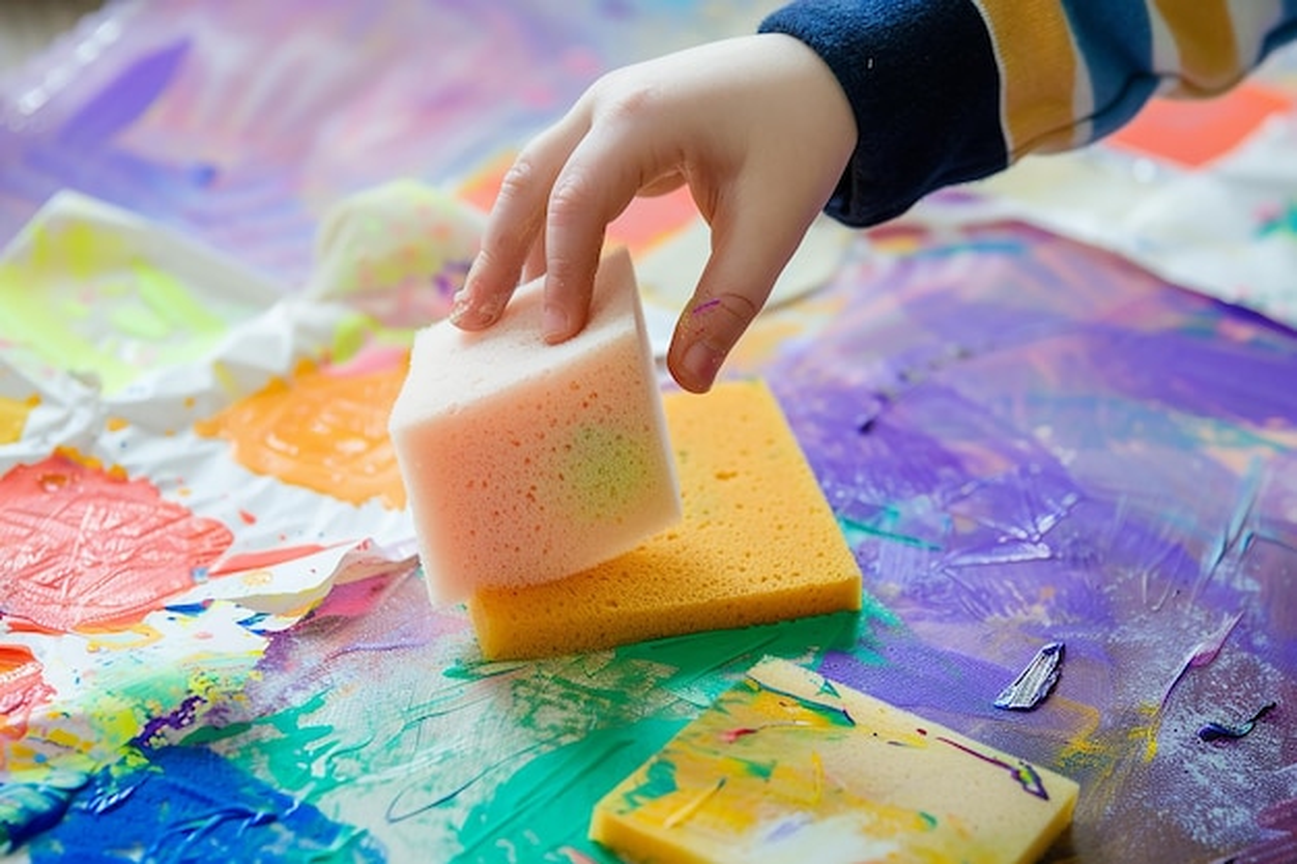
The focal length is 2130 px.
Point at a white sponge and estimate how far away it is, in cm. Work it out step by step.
Position in the image: (535, 442)
Endpoints: (436, 599), (635, 280)
Span in the image = √((635 − 436)² + (599 − 280)²) = 376 px
Physical span ≈ 8.0 cm
Distance from the camera = focal length × physical span ÷ span in the image = 2130 × 8.0 ÷ 376 = 45.3 cm
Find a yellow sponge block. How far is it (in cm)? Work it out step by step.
Position in the image: (701, 556)
Endpoints: (485, 655), (813, 477)
Span in the image = √((813 − 485)² + (655 − 477)²) = 373 px
Physical span ≈ 8.4 cm
Distance from the camera = focal length × physical span ÷ span in the image = 2130 × 8.4 ÷ 373 = 48.0 cm
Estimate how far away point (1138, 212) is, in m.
0.666
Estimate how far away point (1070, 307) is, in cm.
61.1
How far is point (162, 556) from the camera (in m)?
0.497
